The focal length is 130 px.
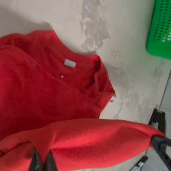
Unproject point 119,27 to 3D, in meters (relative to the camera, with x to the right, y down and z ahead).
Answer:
(0.077, -0.132, 0.357)

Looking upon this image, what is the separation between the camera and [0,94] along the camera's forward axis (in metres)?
0.174

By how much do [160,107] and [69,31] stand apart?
601 mm

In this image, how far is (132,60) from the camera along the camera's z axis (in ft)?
1.434

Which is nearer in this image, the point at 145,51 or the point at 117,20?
the point at 117,20

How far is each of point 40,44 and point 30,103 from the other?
96 millimetres

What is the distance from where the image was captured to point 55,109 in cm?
25.4

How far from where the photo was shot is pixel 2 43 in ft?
0.525

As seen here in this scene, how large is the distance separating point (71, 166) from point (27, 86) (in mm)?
125

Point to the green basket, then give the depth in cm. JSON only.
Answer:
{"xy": [168, 16], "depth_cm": 42.1}

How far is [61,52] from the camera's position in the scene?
23.8 centimetres

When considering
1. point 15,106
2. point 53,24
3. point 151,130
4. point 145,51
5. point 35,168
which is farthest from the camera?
point 145,51

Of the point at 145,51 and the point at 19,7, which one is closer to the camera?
the point at 19,7

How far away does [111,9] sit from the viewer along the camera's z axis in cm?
31.9

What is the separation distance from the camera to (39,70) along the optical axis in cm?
21.1

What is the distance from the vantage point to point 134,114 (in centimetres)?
52.7

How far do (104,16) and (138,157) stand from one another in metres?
0.543

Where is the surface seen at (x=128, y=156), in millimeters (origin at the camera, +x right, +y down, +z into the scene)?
(54, 91, 216)
